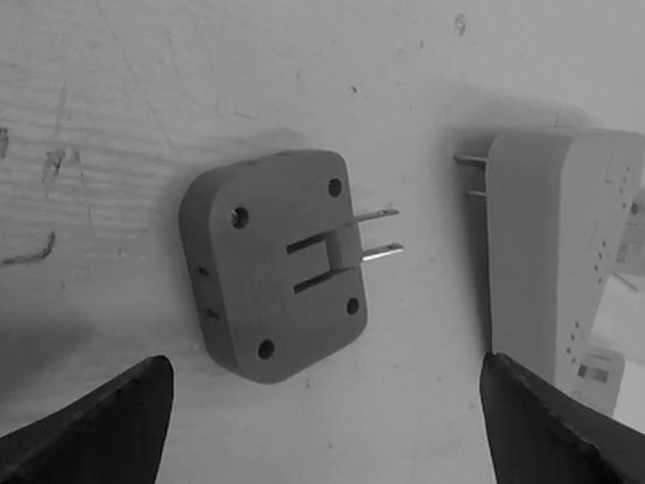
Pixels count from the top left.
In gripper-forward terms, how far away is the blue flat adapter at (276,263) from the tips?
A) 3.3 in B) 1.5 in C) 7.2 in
B

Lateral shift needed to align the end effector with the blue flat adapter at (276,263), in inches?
0.6 in to the left

